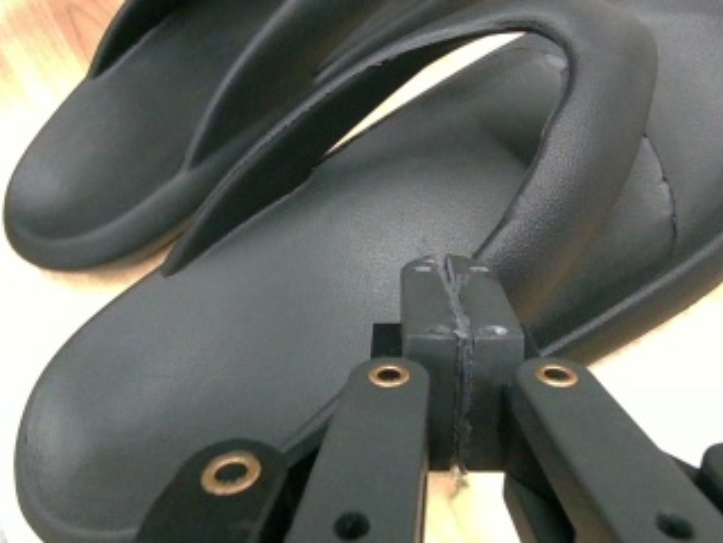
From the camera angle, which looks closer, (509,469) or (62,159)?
(509,469)

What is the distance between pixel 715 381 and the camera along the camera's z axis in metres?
0.136

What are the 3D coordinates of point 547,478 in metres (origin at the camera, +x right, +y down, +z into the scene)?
(0.023, 0.026, 0.059)

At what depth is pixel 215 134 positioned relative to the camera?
18.2 cm

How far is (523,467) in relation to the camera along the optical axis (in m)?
0.070

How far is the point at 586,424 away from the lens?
5.9 cm

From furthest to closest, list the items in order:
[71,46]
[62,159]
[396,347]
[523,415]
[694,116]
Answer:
[71,46] > [62,159] > [694,116] > [396,347] > [523,415]

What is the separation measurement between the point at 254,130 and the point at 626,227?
135 millimetres

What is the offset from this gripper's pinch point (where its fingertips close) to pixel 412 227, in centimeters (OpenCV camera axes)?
(-0.1, -2.1, 5.6)

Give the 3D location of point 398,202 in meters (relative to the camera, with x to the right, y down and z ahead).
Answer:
(0.013, -0.024, 0.172)

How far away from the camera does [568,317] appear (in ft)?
0.418

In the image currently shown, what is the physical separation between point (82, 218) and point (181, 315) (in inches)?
2.15

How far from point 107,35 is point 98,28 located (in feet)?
0.287

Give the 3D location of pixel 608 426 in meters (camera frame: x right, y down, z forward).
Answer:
(0.031, 0.019, 0.058)

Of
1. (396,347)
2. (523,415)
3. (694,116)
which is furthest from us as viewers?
(694,116)

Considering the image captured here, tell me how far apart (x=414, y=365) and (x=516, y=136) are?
4.73 inches

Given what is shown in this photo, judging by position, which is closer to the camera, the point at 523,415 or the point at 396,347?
the point at 523,415

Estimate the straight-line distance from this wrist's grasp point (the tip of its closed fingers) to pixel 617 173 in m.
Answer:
0.046

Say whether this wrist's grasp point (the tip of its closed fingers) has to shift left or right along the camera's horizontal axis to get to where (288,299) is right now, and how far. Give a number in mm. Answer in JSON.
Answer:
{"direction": "left", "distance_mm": 43}

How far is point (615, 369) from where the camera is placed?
145 mm

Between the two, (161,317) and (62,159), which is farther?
(62,159)

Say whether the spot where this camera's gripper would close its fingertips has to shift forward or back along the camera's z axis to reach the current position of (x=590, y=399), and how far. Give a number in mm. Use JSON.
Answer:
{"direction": "back", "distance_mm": 47}

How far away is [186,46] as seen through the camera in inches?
8.37

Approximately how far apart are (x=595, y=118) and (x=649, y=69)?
0.089 feet

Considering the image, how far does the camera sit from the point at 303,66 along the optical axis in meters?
0.183

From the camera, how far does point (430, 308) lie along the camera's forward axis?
0.278ft
